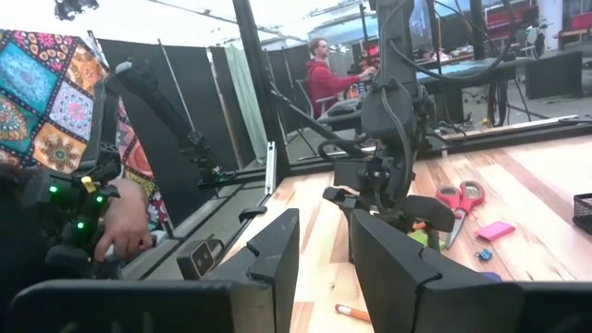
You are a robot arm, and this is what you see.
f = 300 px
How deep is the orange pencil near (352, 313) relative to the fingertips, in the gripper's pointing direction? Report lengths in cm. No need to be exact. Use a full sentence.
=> The approach depth from the fingertips to the orange pencil near (352, 313) is about 15 cm.
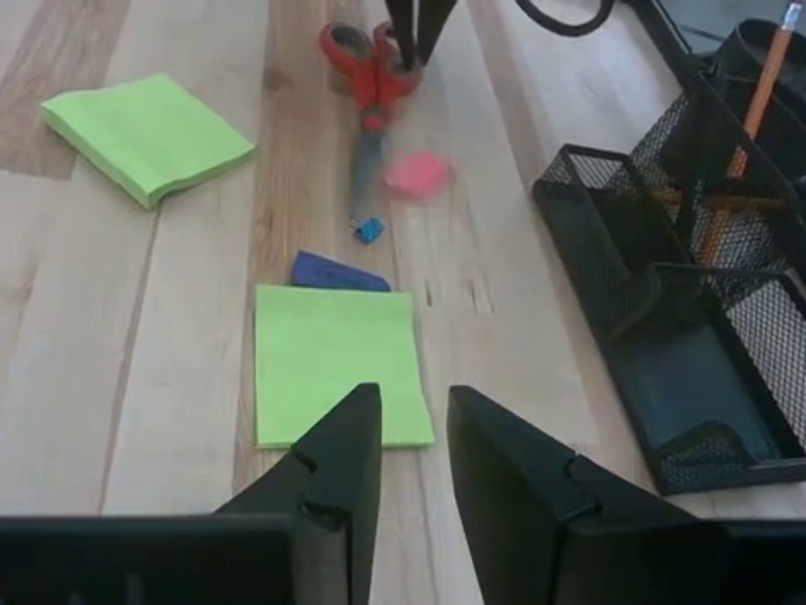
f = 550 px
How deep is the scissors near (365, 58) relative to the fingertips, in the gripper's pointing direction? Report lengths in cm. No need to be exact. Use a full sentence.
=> The approach depth from the fingertips to the scissors near (365, 58) is about 32 cm.
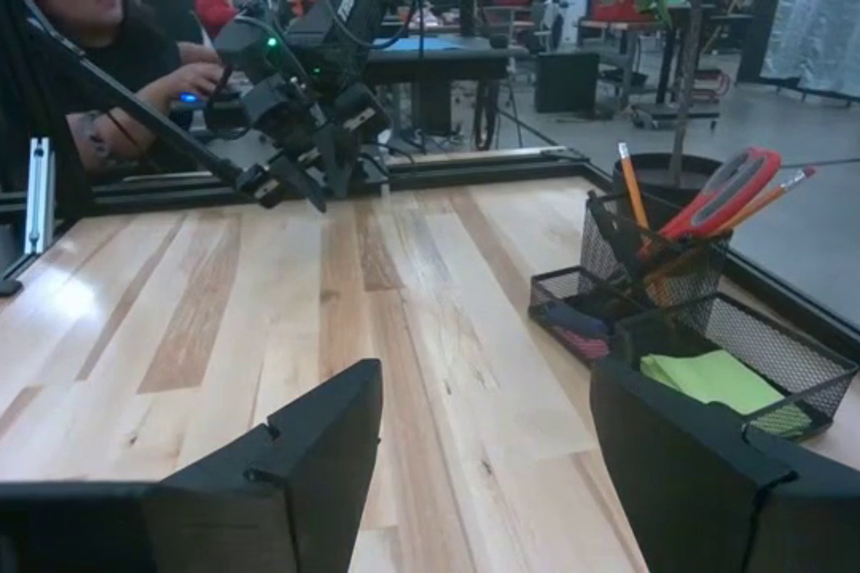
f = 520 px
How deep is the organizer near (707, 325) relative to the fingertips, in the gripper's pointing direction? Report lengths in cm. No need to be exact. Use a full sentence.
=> The approach depth from the fingertips to the organizer near (707, 325) is about 29 cm.
